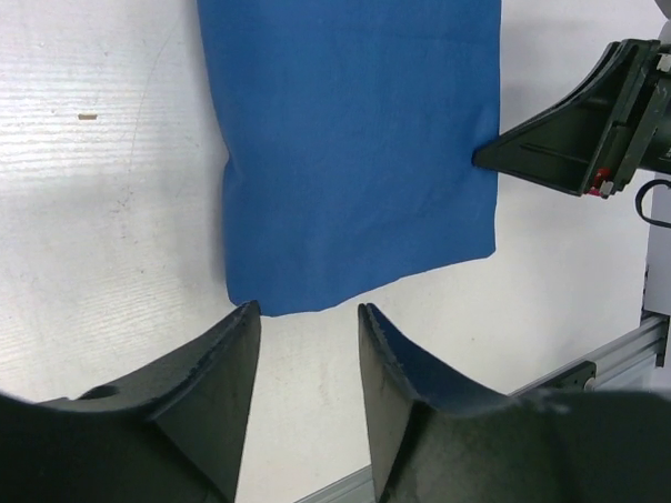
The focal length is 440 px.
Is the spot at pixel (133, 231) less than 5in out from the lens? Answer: no
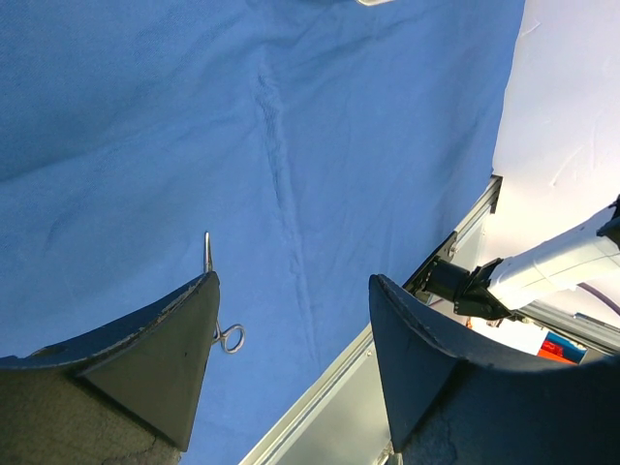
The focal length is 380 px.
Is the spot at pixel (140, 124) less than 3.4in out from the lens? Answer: no
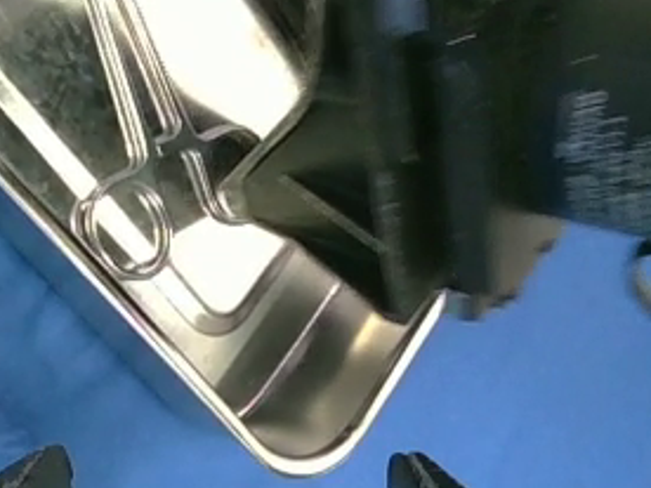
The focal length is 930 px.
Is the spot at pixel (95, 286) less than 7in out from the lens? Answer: no
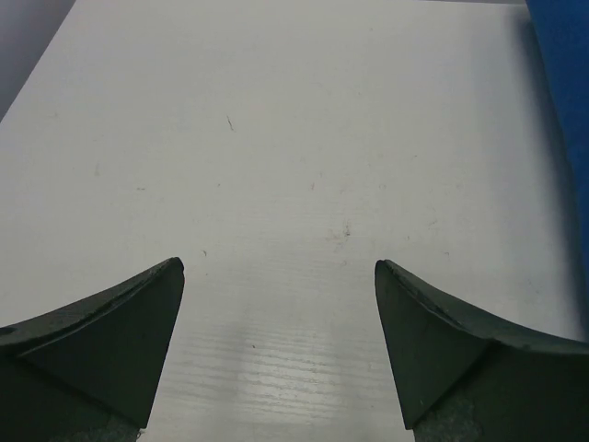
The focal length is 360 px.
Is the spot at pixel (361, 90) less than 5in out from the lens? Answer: no
